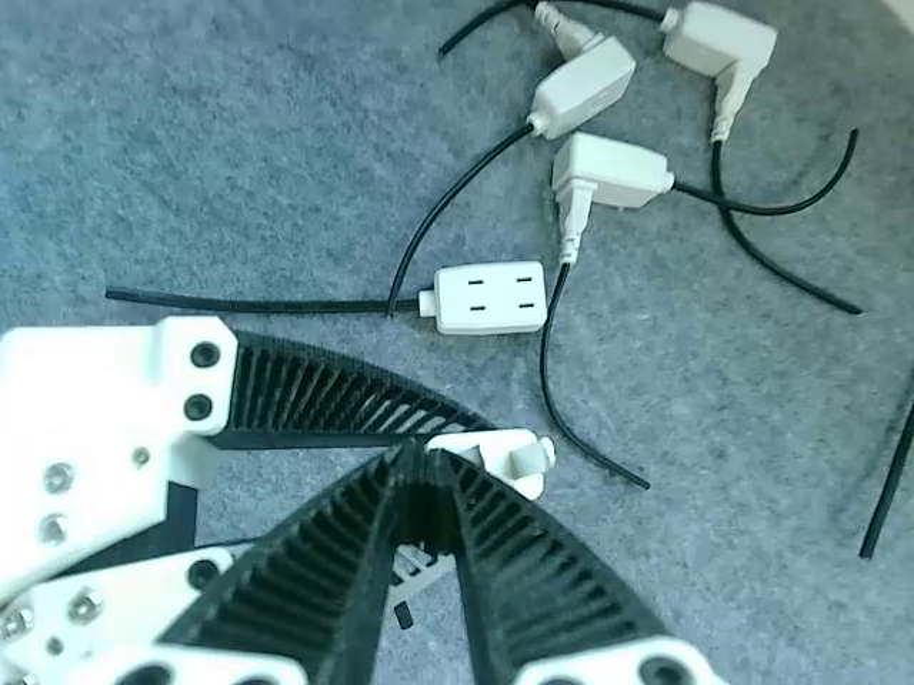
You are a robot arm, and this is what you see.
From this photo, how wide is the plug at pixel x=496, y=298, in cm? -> 3.1 centimeters
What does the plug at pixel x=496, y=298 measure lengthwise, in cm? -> 5.5 centimeters
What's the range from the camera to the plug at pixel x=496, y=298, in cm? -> 28.1 centimeters
